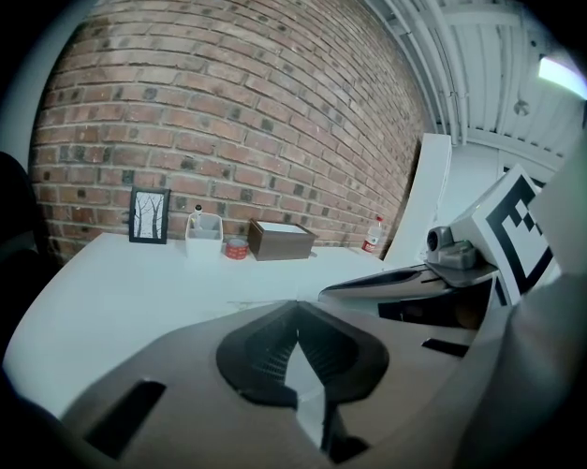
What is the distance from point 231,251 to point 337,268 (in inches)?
14.48

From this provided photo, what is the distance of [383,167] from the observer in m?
0.757

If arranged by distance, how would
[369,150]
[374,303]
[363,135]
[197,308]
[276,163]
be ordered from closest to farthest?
[374,303]
[197,308]
[276,163]
[363,135]
[369,150]

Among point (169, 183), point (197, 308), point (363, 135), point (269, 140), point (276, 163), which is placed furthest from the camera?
point (363, 135)

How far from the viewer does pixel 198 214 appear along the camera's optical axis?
0.303 metres

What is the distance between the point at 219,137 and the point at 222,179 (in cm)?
12.2

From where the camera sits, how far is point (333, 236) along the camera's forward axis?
74.2 cm

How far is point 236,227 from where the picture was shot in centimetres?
45.8

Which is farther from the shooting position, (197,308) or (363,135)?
(363,135)

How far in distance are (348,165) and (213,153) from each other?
1.848ft

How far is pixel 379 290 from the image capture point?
8.8 centimetres

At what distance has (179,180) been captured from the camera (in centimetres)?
31.4

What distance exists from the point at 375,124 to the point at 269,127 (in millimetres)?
632

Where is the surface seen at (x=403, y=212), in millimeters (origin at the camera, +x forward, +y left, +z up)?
(1205, -1105, 215)

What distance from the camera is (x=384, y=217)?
3.277 feet

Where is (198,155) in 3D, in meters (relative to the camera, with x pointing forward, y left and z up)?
(0.316, 0.263, 0.215)

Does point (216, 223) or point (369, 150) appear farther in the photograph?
point (369, 150)

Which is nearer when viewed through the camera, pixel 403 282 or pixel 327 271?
pixel 403 282

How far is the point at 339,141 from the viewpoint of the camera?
525 millimetres

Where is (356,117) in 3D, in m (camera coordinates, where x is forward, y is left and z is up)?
(0.513, -0.292, 0.549)

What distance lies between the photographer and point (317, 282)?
388 mm

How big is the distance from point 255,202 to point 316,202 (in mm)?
267

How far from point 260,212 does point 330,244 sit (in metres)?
0.435
